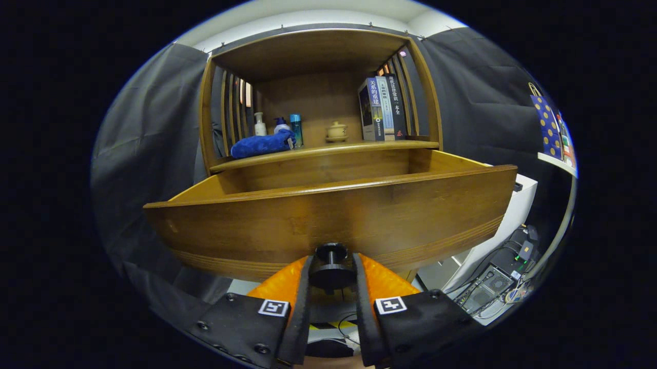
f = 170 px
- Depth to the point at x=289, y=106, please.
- ~58.9 centimetres
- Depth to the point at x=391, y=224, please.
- ~14.7 centimetres
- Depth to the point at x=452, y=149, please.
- ~99.7 centimetres
